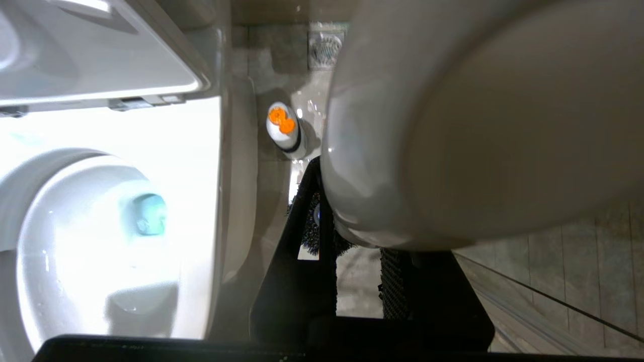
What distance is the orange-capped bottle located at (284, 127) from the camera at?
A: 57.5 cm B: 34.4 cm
A
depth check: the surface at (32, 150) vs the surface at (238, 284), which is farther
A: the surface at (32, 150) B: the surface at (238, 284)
B
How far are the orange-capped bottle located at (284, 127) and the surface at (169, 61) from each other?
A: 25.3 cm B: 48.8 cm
A
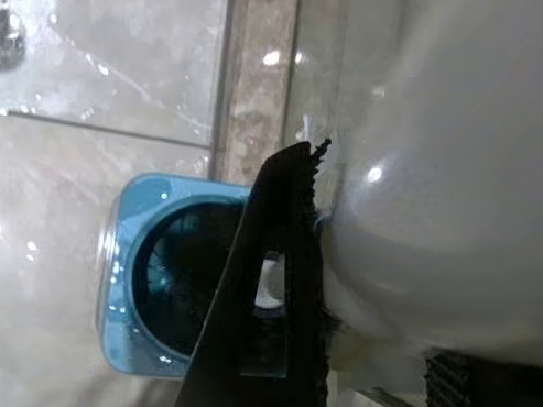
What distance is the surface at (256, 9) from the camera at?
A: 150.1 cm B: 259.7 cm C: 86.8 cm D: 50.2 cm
D
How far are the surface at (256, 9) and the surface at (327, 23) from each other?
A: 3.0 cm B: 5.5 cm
B
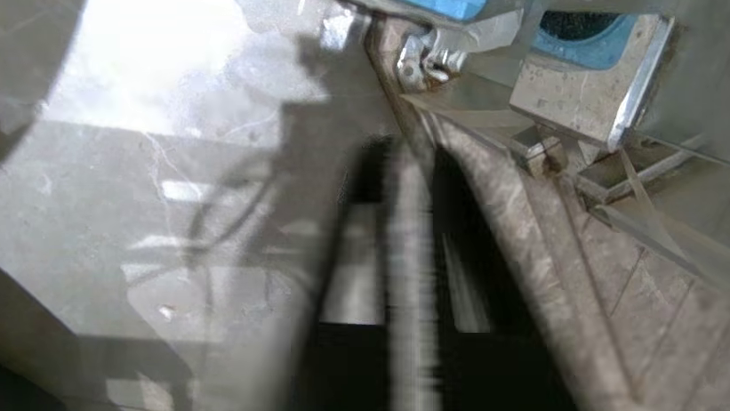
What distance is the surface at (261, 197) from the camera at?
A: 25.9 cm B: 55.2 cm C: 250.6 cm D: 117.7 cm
B
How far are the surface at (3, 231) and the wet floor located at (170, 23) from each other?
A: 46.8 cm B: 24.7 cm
B
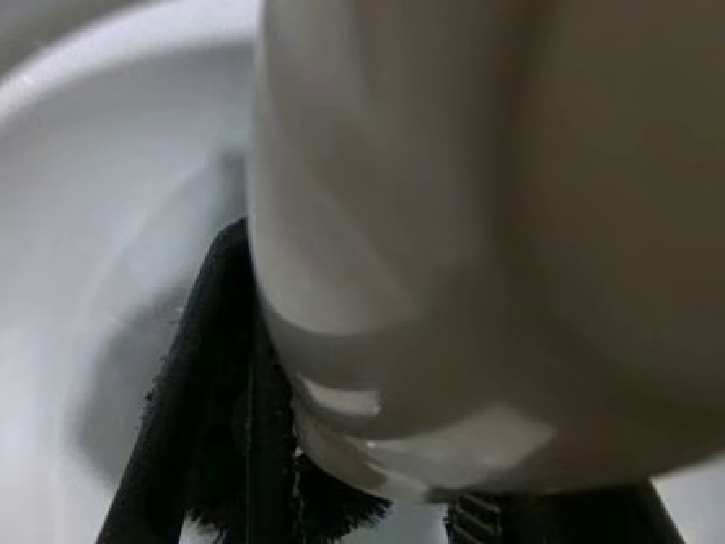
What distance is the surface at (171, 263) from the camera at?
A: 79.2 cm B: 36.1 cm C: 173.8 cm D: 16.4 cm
B
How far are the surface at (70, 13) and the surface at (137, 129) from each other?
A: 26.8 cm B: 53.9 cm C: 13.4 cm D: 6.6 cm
D
